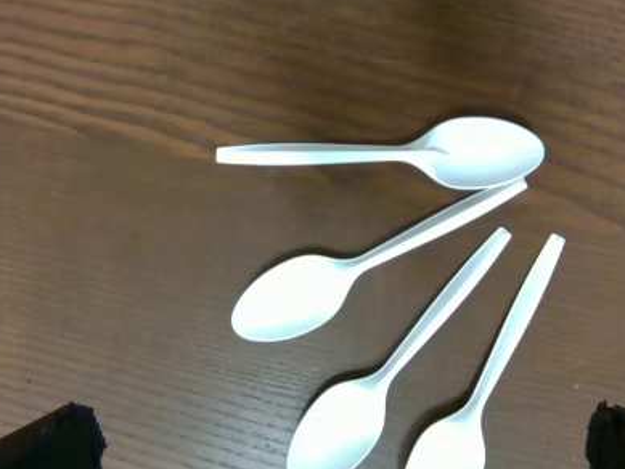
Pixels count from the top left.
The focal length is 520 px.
Project the fingertip-to-white spoon near column 479, row 151 vector onto the approach axis: how long is it?
A) 1.7 inches B) 0.8 inches C) 7.6 inches D) 3.6 inches
C
Left/right offset of the white spoon near column 479, row 151 with respect to the end effector?
A) left: 2.9 inches B) right: 2.9 inches
B
